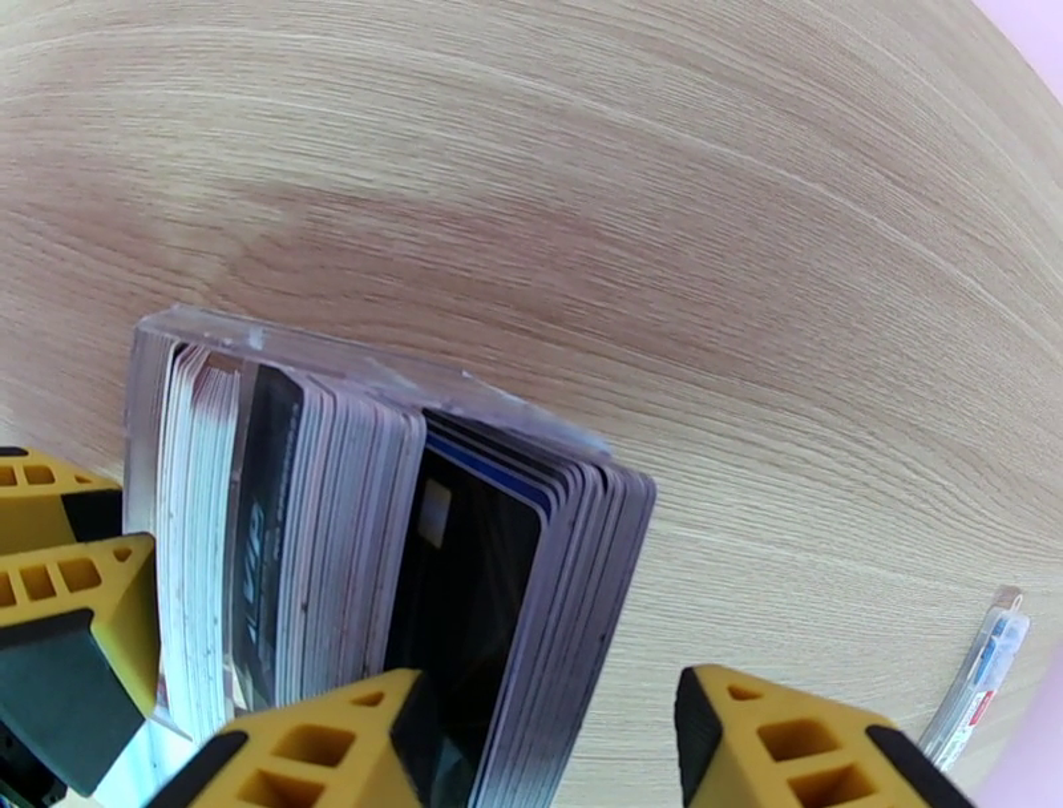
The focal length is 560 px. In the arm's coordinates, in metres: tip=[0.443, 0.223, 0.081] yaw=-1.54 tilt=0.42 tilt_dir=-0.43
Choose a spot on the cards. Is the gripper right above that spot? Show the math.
Cards: pixel (459, 586)
Where the gripper would land: (562, 695)
Gap right in the image ≈ -0.016 m
Gap up in the image ≈ 0.024 m
Image right, in the arm's axes = (cos(yaw), sin(yaw)) = (cos(-1.54), sin(-1.54)) = (0.031, -1.000)
Image up, in the arm's axes = (-sin(yaw), cos(yaw)) = (1.000, 0.031)
Move = gap right × image right + gap up × image up = -0.016 × (0.031, -1.000) + 0.024 × (1.000, 0.031) = (0.024, 0.017) m
New position = tip + move = (0.443, 0.223) + (0.024, 0.017) = (0.467, 0.240) m
Length of the move = √(0.024² + 0.017²) = 0.029 m
Lined up (within 0.02 m)? 0.029 ≥ 0.02, so no
